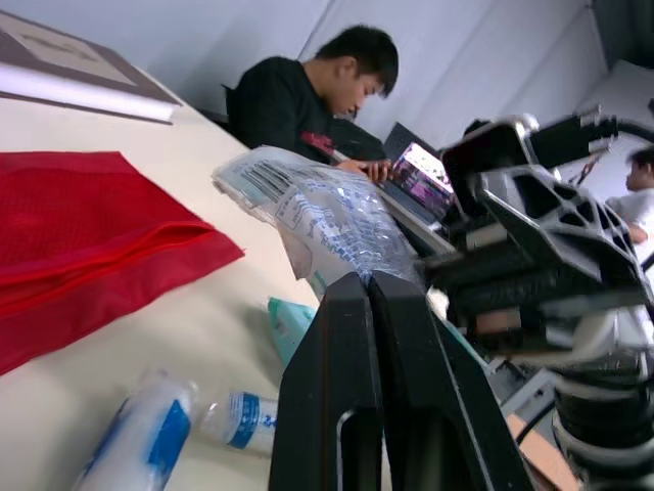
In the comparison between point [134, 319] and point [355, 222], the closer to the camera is point [355, 222].
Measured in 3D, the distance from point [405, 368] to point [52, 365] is 203 millimeters.
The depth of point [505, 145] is 174 millimeters.
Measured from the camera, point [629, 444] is 247 millimeters away.
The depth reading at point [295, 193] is 127 millimeters.
